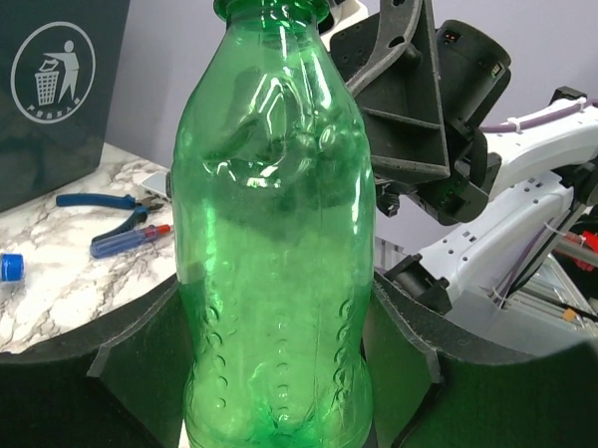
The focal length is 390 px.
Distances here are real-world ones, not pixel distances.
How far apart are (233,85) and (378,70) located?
8.9 centimetres

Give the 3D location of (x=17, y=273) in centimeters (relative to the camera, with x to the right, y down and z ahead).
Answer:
(-30.7, 5.4, 42.1)

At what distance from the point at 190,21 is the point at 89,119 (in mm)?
253

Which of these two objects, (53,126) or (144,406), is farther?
(53,126)

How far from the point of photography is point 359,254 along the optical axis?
11.0 centimetres

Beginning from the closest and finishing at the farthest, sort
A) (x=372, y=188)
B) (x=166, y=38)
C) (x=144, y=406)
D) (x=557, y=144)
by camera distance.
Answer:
(x=144, y=406) < (x=372, y=188) < (x=557, y=144) < (x=166, y=38)

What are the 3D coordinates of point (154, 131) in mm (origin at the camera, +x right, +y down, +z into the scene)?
(-293, -187, 792)

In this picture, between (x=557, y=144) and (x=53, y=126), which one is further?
(x=53, y=126)

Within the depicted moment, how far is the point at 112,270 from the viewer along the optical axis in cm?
51.2

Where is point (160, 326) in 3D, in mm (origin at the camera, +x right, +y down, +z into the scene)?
(-36, 27, 101)

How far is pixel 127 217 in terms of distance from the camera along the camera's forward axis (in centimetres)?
61.4

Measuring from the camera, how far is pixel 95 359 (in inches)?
2.72

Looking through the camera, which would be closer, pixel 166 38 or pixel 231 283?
pixel 231 283

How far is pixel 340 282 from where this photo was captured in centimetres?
10.8

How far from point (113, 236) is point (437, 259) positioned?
0.431m

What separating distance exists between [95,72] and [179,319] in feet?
1.837

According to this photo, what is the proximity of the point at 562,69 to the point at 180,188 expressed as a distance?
0.712 metres

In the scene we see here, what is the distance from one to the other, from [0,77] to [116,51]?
0.606ft

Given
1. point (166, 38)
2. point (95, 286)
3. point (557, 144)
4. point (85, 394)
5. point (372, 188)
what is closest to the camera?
point (85, 394)

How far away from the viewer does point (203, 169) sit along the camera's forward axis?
0.327ft

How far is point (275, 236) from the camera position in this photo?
0.099m

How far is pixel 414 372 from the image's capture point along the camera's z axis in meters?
0.076

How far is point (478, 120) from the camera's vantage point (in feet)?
0.989
